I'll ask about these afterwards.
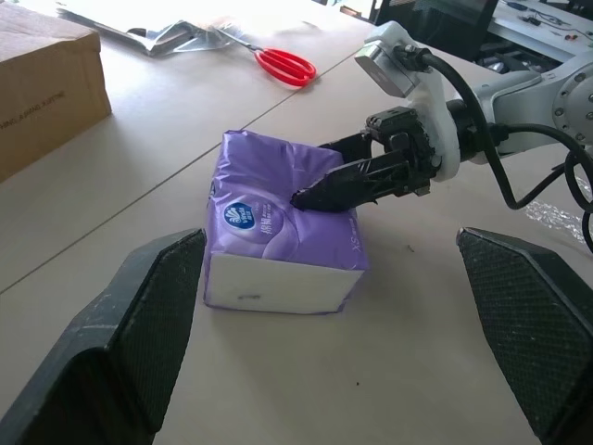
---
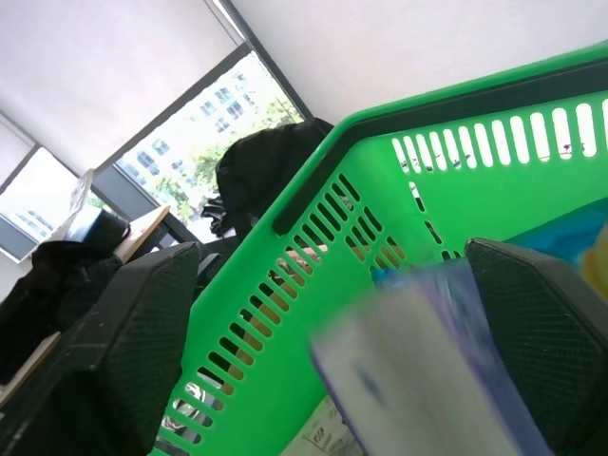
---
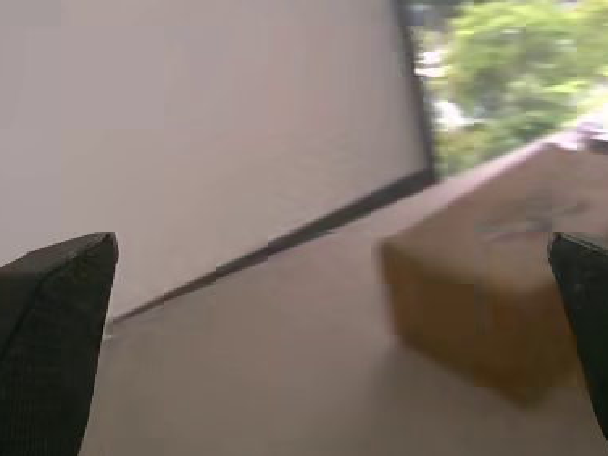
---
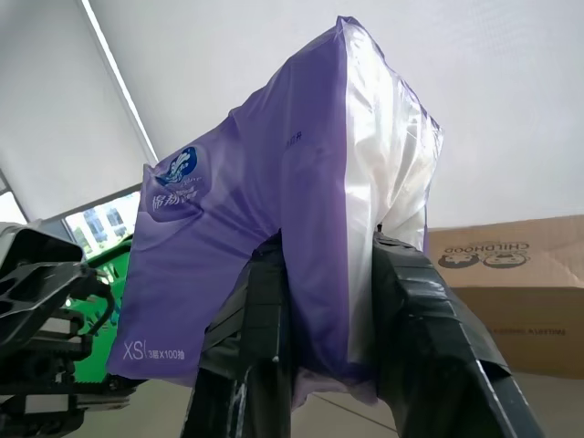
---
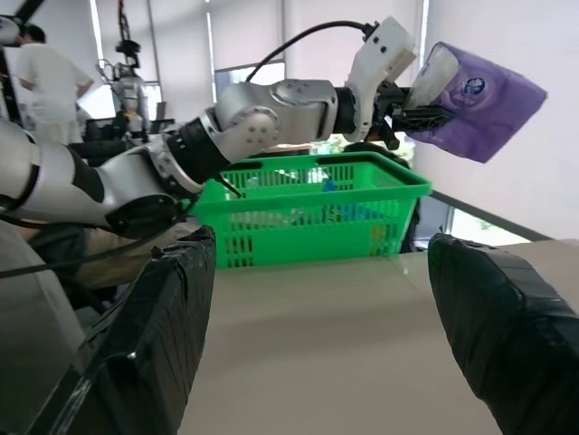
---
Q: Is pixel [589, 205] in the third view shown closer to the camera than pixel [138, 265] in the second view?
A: No.
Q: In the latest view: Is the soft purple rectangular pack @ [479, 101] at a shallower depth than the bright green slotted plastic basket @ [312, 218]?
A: Yes.
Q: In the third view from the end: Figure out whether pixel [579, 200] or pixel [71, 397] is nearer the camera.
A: pixel [71, 397]
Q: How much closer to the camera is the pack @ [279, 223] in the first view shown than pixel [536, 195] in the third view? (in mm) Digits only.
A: 262
